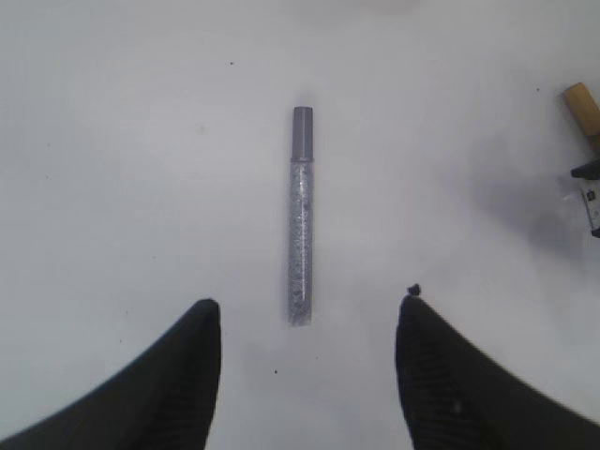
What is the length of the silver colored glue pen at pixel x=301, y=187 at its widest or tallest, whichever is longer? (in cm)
12.9
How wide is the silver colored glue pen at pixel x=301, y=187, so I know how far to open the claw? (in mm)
13
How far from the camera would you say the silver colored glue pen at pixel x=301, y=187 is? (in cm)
27.0
